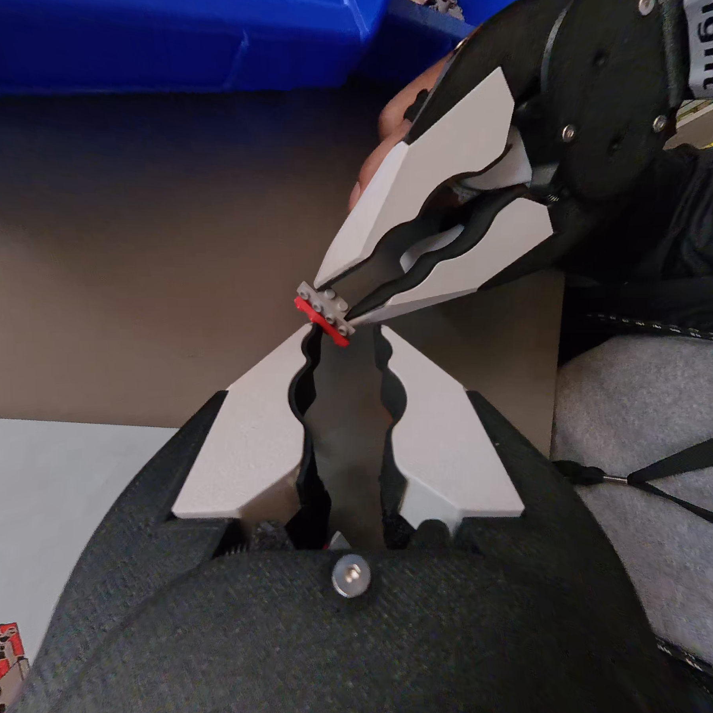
Query: Does the brown worktop located at [135, 247] lie farther from the camera than the printed instruction sheet located at [32, 515]? Return JSON.
Result: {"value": true}
Query: Does pixel [363, 75] lie farther from the camera than the small grey studded lego plate located at [326, 307]? Return JSON.
Result: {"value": true}
Query: Does pixel [664, 347] lie farther from the camera than pixel [125, 111]? Return JSON.
Result: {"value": true}
Query: Does pixel [302, 250] lie farther from the camera than pixel [574, 326]? Return JSON.
Result: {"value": false}
Query: Does pixel [246, 392] lie farther from the camera than pixel [368, 192]? Return JSON.
Result: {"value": false}
Query: How far do you reckon the small grey studded lego plate located at [326, 307] is from the printed instruction sheet located at [32, 515]? Answer in inches. Roughly is fine. Return JSON.
Result: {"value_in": 5}
